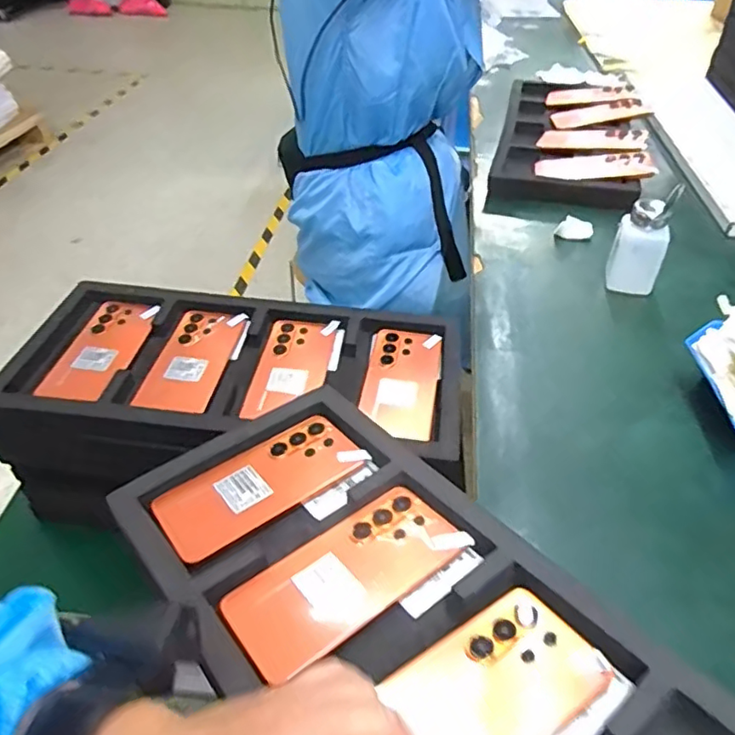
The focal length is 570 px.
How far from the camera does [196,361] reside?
25.48 inches

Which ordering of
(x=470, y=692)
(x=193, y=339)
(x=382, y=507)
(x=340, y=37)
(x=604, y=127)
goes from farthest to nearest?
(x=604, y=127) > (x=340, y=37) > (x=193, y=339) > (x=382, y=507) > (x=470, y=692)

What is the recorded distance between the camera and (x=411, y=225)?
3.421 ft

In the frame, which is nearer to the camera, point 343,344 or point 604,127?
point 343,344

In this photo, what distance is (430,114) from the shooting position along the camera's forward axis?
3.338 feet

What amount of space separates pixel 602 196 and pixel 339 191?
444 millimetres

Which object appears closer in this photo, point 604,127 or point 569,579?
point 569,579

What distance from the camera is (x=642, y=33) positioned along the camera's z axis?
1.838 meters

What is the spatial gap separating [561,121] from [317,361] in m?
0.754

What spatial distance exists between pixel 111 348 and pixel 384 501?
1.274ft

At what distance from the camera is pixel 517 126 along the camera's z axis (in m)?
1.056

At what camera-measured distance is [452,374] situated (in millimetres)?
622

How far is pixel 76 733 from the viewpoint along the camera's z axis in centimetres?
25.9

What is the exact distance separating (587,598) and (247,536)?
0.812ft

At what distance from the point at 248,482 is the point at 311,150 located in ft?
2.438

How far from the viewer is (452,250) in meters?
1.084

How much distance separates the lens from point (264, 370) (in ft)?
2.094

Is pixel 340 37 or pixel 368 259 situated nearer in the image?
pixel 340 37

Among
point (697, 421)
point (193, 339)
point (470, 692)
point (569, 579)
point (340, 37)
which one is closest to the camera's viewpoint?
point (470, 692)

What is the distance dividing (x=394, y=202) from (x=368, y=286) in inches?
6.22

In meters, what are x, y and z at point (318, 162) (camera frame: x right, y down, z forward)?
(-0.091, -0.380, 1.061)

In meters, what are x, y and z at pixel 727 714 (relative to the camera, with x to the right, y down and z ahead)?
(0.200, 0.192, 0.317)

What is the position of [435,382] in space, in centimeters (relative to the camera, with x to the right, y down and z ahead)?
(7.5, 1.6, 62.9)
